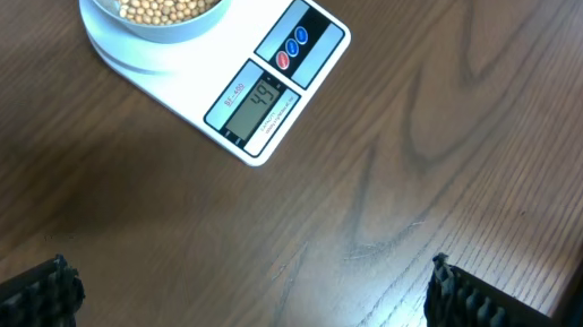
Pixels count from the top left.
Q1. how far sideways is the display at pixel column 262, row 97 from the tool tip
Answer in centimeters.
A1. 0.5cm right

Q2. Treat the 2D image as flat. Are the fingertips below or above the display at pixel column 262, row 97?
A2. below

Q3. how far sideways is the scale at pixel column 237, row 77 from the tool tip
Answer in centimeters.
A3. 1.6cm left

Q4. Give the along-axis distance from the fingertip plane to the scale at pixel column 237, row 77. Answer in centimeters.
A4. 23.3cm

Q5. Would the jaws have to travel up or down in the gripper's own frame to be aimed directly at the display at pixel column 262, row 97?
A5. down

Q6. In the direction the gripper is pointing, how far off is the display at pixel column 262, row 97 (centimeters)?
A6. 22.7cm

